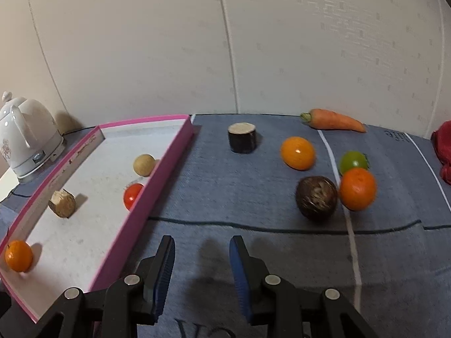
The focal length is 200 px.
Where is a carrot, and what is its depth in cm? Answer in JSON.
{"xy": [334, 120], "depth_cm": 23.2}
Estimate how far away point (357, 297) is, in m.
0.101
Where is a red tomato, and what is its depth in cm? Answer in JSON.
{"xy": [132, 196], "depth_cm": 18.7}
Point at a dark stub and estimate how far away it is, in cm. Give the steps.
Position in the image: (242, 138)
Edges: (228, 138), (256, 137)
Size in pixels = √((256 − 228)² + (138 − 137)²) = 28 px
True size ≈ 3.3 cm
Depth = focal length × true size ÷ size in pixels = 200 × 3.3 ÷ 28 = 23.6 cm
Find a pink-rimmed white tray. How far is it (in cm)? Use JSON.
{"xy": [140, 217], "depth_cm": 17.6}
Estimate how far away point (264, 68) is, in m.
0.247
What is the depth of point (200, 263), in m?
0.151
